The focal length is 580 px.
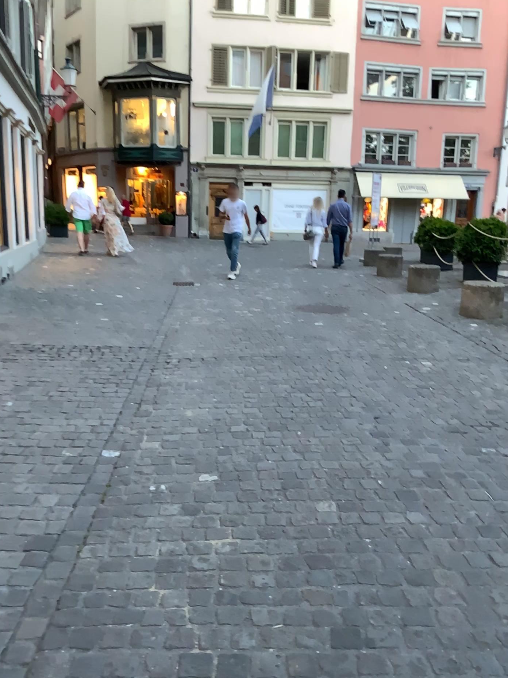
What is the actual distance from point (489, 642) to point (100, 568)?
1307 millimetres

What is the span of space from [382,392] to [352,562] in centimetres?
212

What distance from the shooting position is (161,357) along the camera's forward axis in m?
4.92

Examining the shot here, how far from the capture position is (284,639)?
177 centimetres

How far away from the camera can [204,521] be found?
7.95ft

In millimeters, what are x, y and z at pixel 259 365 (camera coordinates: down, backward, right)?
(214, -4751, 46)

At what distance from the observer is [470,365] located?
498 centimetres

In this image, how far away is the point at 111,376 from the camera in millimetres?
4384

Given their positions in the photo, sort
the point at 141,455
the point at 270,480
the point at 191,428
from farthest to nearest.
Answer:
the point at 191,428 → the point at 141,455 → the point at 270,480

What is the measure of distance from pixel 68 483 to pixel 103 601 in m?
0.90

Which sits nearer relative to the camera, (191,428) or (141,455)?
(141,455)

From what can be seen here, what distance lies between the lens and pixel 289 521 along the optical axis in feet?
7.94

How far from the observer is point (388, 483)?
2775mm

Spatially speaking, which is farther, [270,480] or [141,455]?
[141,455]

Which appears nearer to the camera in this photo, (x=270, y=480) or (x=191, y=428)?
(x=270, y=480)

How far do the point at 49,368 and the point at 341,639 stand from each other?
339 centimetres

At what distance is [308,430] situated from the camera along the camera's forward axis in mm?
3407

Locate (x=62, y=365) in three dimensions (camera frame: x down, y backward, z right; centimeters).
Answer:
(21, -461, -151)

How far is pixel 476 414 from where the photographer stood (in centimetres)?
376

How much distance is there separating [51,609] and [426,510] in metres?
1.54

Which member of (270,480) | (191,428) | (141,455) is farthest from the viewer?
(191,428)

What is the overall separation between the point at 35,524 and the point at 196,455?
35.9 inches

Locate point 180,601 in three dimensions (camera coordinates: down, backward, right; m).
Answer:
(0.86, -1.94, -0.24)
